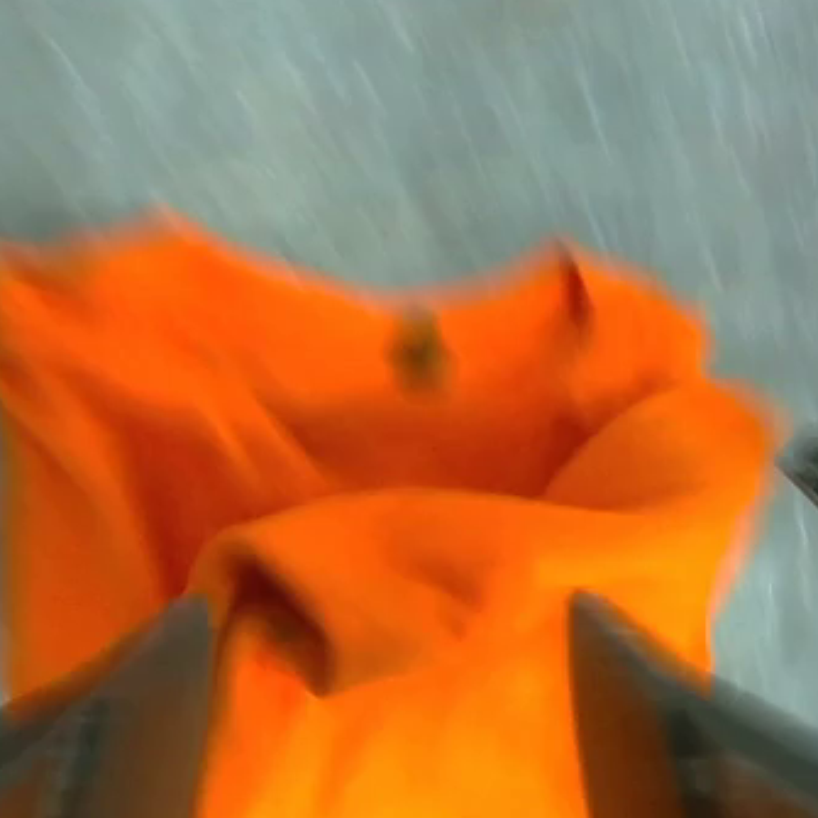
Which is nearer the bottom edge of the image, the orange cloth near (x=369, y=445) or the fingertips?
the fingertips

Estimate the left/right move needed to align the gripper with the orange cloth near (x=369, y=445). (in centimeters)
0.5 cm left

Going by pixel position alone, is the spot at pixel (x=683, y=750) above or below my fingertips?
below

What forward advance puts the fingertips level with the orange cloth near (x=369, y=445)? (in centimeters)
9.6 cm

